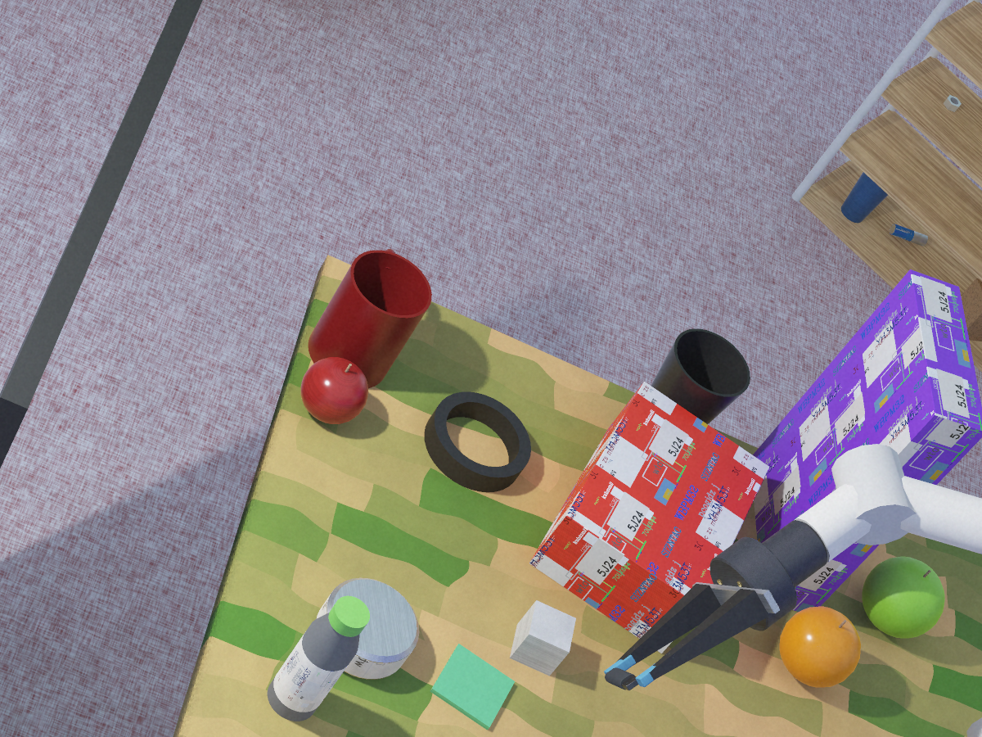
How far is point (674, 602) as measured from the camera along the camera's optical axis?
2.006 meters

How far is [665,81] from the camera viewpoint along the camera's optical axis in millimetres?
4123

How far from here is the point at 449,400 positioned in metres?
2.105

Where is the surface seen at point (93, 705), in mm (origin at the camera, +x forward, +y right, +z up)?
(2744, -491, -416)

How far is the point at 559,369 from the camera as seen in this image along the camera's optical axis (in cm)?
223.5

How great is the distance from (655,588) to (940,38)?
2038 mm

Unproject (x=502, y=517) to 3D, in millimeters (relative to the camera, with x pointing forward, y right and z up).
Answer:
(2072, 10, -139)

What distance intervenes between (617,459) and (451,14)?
203.6 centimetres

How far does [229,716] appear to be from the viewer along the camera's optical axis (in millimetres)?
1802

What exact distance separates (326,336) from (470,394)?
153 mm

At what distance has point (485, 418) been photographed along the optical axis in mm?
2134

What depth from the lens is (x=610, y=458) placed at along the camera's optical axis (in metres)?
2.068

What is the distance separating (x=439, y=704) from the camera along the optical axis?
1.902m

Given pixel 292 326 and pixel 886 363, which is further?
pixel 292 326

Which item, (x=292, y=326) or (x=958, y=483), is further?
(x=958, y=483)

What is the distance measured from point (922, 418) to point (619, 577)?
0.308 metres

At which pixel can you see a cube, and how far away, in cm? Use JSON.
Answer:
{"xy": [542, 638], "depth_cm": 194.5}

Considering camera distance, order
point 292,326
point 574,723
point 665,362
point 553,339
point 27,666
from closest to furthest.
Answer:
point 574,723
point 665,362
point 27,666
point 292,326
point 553,339
